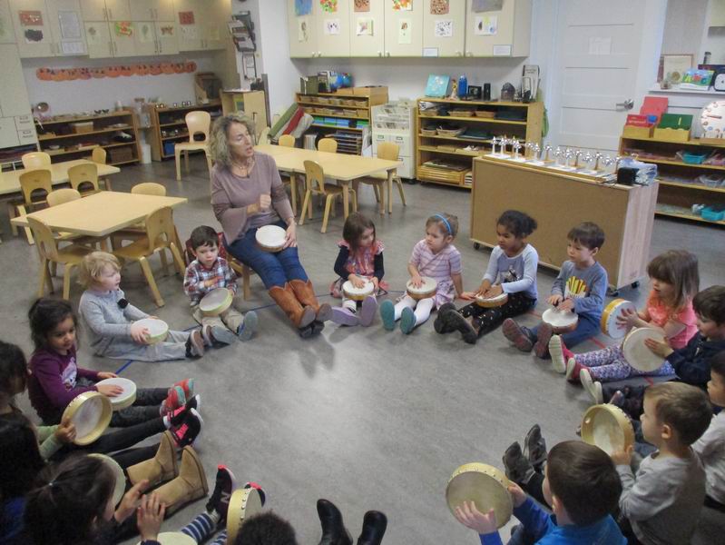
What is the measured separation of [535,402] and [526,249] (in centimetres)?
108

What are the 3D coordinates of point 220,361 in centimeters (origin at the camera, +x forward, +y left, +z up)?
(332, 82, -51)

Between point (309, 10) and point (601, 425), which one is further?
point (309, 10)

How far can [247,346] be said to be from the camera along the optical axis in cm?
349

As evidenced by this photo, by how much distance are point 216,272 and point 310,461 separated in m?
1.62

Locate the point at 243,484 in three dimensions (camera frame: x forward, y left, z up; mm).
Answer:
(2359, 489, -871)

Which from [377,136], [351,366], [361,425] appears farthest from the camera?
[377,136]

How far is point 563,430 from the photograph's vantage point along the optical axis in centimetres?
261

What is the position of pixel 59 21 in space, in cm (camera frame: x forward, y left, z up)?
(782, 413, 342)

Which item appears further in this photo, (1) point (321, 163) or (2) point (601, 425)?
(1) point (321, 163)

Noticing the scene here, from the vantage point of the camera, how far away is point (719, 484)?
1.97 meters

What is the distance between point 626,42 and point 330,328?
432 centimetres

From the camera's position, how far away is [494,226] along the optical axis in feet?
15.7

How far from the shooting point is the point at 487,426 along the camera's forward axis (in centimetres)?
265

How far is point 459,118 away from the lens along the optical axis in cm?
675

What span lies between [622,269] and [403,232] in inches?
82.5

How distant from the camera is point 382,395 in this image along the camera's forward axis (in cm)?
294

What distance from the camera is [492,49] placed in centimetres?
628

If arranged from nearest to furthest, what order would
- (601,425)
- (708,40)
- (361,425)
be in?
(601,425)
(361,425)
(708,40)

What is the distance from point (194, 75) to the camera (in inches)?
380

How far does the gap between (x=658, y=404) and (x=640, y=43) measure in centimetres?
495

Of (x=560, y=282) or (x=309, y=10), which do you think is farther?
(x=309, y=10)

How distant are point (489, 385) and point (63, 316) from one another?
2.05 metres
